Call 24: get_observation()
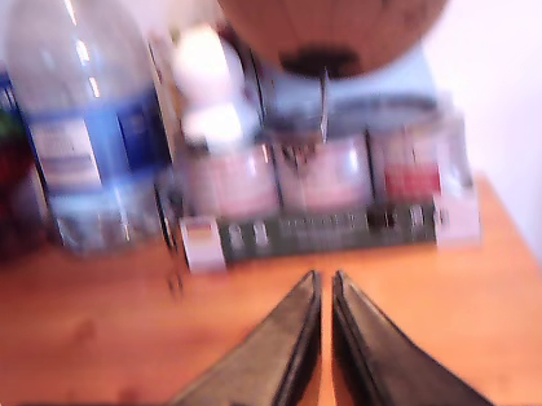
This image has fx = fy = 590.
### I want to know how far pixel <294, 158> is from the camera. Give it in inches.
23.1

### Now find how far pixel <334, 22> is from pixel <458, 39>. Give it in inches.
10.8

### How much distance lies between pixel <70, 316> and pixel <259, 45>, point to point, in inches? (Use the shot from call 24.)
12.5

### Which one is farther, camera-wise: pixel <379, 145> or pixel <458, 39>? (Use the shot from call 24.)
pixel <458, 39>

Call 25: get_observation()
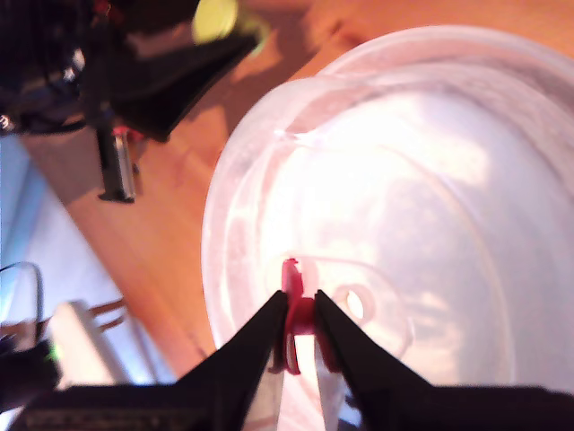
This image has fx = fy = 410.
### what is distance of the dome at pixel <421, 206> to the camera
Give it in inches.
6.7

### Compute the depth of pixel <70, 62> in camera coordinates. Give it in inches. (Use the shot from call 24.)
25.6

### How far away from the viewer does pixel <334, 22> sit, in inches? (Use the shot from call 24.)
19.9

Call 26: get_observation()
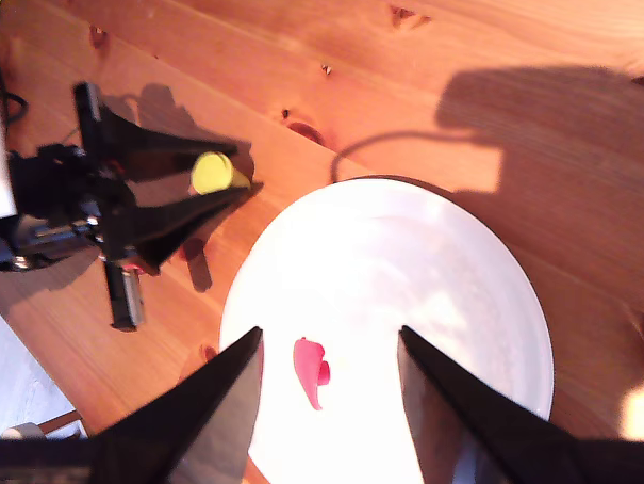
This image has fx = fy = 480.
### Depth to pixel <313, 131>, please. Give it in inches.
12.7

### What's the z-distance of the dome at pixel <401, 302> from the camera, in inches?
11.1

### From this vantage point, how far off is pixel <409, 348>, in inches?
4.6

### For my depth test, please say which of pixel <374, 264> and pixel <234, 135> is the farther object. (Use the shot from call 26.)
pixel <234, 135>

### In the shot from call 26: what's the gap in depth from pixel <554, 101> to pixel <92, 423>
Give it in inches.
7.6

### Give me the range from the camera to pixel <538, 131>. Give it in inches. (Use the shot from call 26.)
10.0

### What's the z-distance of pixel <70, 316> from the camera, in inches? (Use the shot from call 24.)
23.4

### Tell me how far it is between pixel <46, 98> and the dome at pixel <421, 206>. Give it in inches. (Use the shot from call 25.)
7.8

